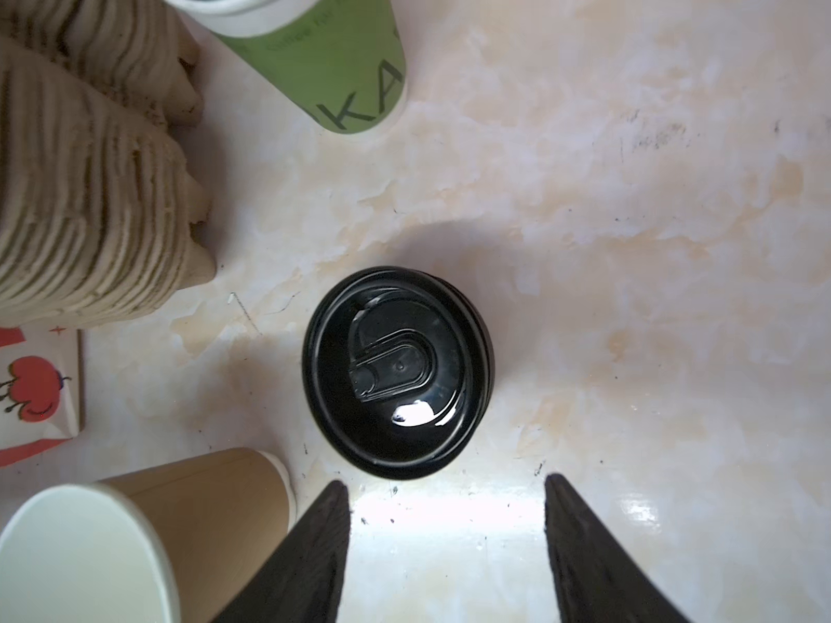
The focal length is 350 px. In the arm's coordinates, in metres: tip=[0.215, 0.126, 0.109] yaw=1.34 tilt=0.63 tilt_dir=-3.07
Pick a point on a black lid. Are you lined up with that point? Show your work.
Black lid: pixel (398, 353)
Going straight down, the gripper lands at: (488, 424)
Error right in the picture ~ -0.044 m
Error up in the picture ~ 0.036 m
Picture right, in the arm's axes = (cos(yaw), sin(yaw)) = (cos(1.34), sin(1.34)) = (0.229, 0.973)
Picture up, in the arm's axes = (-sin(yaw), cos(yaw)) = (-0.973, 0.229)
Move = error right * picture right + error up * picture up = -0.044 * (0.229, 0.973) + 0.036 * (-0.973, 0.229) = (-0.045, -0.035) m
Target = tip + move = (0.215, 0.126) + (-0.045, -0.035) = (0.170, 0.091) m
Distance to move = sqrt((-0.045)**2 + (-0.035)**2) = 0.057 m
Lined up (within 0.02 m)? 0.057 >= 0.02, so no
